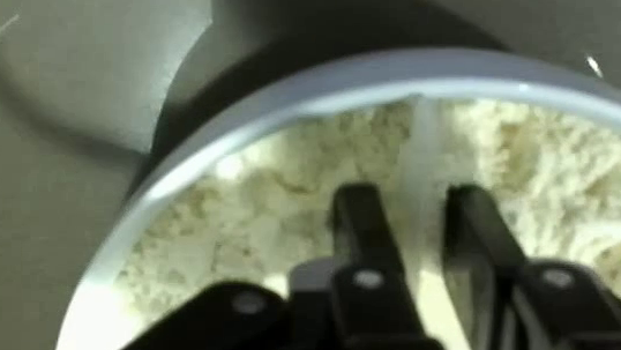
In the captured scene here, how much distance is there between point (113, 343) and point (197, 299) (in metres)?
0.068

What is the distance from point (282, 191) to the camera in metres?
0.173

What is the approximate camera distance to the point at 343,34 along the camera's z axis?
21.7cm

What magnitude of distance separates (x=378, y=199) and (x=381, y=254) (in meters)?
0.024

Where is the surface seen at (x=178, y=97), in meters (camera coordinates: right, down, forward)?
(-0.035, -0.021, 0.223)

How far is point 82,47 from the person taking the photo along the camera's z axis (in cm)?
21.8

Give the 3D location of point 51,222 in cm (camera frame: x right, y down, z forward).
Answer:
(-7.4, 1.3, 23.8)

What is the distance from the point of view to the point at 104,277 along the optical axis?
175mm

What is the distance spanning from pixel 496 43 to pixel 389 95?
67 millimetres

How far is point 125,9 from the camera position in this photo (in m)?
0.214

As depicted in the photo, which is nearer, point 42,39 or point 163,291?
point 163,291

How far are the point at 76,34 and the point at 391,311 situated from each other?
0.434ft

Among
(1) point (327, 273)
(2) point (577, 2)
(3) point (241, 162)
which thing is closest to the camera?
(1) point (327, 273)

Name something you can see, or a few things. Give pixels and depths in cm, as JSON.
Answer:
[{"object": "whitish strip", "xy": [425, 136], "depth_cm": 16.7}]

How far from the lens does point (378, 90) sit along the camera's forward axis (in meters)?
0.161

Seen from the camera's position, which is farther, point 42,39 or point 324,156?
point 42,39

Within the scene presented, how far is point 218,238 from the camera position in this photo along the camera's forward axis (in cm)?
17.5

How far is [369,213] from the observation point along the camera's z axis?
0.514 ft
